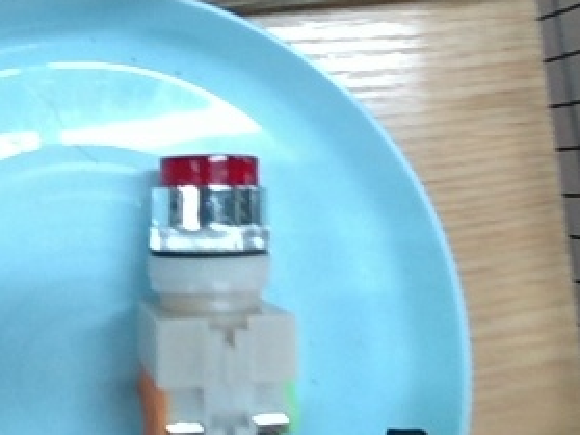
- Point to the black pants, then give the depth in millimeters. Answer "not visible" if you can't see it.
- not visible
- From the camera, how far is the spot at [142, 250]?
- About 224 mm.
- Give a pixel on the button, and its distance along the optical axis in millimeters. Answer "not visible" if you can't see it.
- [211, 344], 192 mm
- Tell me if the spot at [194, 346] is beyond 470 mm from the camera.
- No.
